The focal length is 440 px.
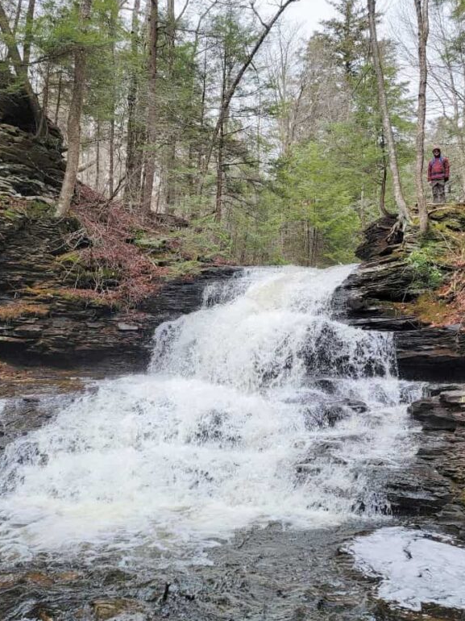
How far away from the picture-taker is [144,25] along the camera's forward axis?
58.9 ft

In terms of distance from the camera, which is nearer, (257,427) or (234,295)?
(257,427)

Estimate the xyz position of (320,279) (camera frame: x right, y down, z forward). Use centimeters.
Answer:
(238, -85, 1183)

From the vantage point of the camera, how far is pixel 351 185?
57.6 feet

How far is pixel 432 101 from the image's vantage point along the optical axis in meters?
19.9

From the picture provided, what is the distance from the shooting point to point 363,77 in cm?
1356

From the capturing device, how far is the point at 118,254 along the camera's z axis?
1211 centimetres

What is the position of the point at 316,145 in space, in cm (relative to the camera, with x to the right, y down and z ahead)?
(364, -713, 1884)

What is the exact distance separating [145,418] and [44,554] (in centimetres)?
309

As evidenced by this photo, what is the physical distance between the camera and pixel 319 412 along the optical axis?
6.93 meters

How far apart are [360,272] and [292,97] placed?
58.6 feet

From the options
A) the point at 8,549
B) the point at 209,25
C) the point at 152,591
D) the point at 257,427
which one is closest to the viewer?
the point at 152,591

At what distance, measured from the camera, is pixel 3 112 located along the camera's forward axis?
492 inches

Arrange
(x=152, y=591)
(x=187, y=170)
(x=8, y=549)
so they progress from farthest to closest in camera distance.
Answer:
(x=187, y=170) > (x=8, y=549) > (x=152, y=591)

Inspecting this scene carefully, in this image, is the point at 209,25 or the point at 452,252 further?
the point at 209,25

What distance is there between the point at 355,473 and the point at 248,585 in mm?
2145

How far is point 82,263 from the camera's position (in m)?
11.2

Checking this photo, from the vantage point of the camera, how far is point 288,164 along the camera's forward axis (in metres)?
17.0

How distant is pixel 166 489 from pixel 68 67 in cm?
1202

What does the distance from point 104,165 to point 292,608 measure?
101 feet

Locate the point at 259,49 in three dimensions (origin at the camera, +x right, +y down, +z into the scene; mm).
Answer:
(1078, -10131, 16954)

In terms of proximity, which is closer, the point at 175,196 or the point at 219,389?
the point at 219,389

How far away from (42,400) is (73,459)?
5.68 feet
